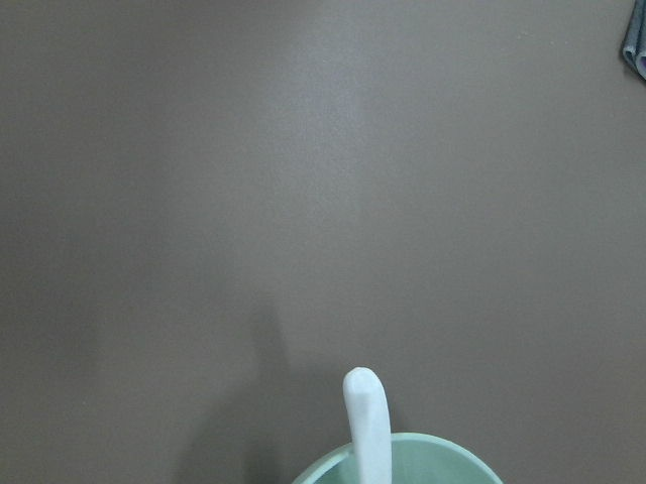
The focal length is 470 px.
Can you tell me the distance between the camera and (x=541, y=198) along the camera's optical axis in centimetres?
34.0

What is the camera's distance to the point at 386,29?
330mm

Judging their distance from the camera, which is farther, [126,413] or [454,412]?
[454,412]

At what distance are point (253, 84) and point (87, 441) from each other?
0.693 feet

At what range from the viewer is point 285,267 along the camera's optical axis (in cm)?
26.4

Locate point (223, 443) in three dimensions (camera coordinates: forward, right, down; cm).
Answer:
(23.3, -4.9, 9.8)

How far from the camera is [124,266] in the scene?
0.237 meters

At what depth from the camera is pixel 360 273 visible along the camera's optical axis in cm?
27.9

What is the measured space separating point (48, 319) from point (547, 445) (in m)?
0.293

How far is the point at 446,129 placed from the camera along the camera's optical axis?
1.069 feet

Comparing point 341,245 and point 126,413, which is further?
point 341,245

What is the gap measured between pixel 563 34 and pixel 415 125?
0.183 metres

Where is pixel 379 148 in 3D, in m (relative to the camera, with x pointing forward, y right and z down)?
(0.304, 0.036, -0.062)

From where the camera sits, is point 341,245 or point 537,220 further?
point 537,220

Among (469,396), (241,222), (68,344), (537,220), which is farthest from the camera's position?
(537,220)

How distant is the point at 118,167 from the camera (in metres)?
0.248

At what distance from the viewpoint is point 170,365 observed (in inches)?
9.17

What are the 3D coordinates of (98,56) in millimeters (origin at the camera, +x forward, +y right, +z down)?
(259, -124, -104)

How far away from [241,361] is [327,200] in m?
0.106

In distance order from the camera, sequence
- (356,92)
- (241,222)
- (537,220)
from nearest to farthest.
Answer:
(241,222) → (356,92) → (537,220)

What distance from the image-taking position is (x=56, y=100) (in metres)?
0.246

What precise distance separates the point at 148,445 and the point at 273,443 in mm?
60

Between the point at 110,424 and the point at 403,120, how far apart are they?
0.246 metres
